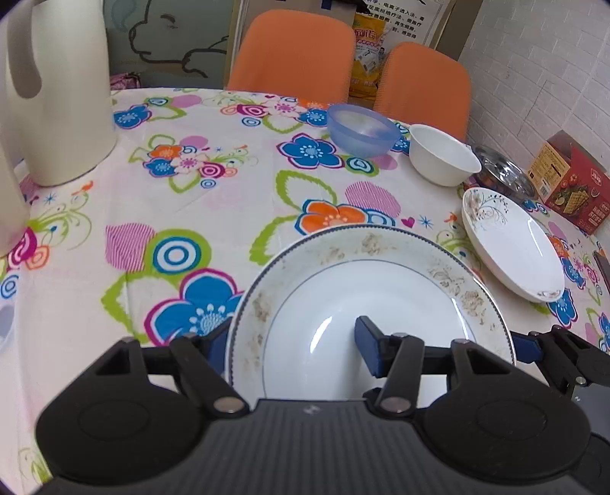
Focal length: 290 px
<question>Estimate, in the real 3D scene, the distance from the spot at pixel 211,161 to the spot at pixel 220,212. Tell me briefly.</question>
<answer>0.081 m</answer>
<question>If I drew a straight line from the spot at pixel 466,142 to the spot at pixel 392,399, how long would it be? Tell me briefly.</question>
<answer>roughly 1.288 m</answer>
<question>What's the distance from my viewpoint to the spot at pixel 392,399? Tell me briefly.</question>
<answer>Around 0.064 m.</answer>
